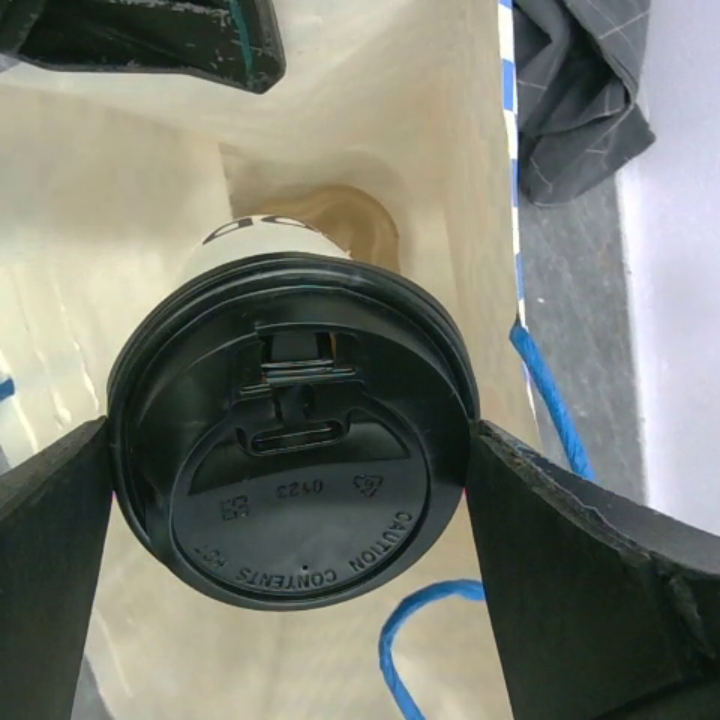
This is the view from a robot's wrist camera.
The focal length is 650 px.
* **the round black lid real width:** 7.8 centimeters
